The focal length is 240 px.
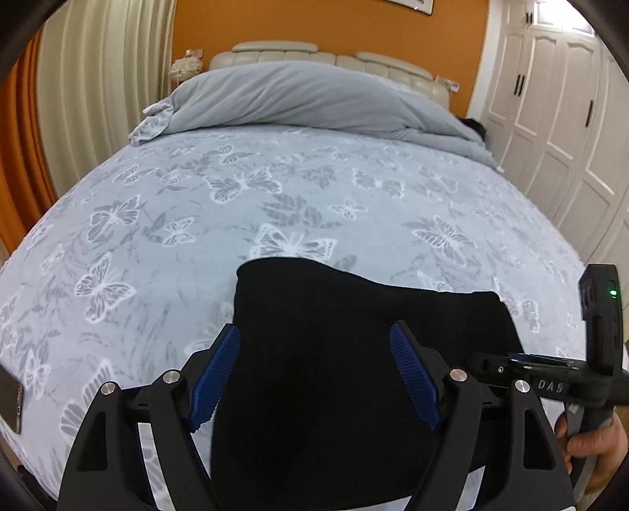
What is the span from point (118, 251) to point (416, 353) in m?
0.39

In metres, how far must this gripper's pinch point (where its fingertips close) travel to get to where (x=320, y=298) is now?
0.08

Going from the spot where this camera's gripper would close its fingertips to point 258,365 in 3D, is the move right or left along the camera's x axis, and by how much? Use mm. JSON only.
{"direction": "left", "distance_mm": 42}

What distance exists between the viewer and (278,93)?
2.313ft

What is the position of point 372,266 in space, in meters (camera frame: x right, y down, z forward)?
(0.074, 0.003, 0.316)

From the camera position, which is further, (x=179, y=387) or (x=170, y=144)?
(x=170, y=144)

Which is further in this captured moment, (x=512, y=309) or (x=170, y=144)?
(x=170, y=144)

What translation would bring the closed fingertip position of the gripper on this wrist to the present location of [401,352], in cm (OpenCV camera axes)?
(3.8, 0.4, -3.3)

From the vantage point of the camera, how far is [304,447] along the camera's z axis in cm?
13.2

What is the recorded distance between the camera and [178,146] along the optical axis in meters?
0.61

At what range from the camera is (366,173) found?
553mm

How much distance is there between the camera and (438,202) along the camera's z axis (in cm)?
50.0

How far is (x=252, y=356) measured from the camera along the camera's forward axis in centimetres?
17.1

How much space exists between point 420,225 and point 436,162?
0.54m

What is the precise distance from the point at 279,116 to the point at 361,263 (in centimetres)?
74.4

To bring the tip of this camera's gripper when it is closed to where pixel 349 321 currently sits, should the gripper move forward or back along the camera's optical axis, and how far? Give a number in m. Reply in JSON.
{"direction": "forward", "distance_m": 0.069}

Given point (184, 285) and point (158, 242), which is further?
point (158, 242)

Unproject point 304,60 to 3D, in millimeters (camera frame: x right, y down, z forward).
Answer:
(-82, -1440, 1271)

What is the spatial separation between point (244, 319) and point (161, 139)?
33.41 inches

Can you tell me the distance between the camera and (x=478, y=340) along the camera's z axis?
0.20 meters

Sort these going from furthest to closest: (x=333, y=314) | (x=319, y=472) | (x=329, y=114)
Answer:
(x=329, y=114)
(x=333, y=314)
(x=319, y=472)

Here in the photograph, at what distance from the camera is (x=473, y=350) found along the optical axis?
0.19 metres

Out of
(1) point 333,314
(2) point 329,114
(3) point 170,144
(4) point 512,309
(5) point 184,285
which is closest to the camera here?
(1) point 333,314

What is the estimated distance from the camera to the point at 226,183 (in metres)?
0.44

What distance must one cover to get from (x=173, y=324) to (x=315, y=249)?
0.20 meters

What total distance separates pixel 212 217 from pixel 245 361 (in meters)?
0.26

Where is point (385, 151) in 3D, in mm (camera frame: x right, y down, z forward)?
(231, -373, 726)
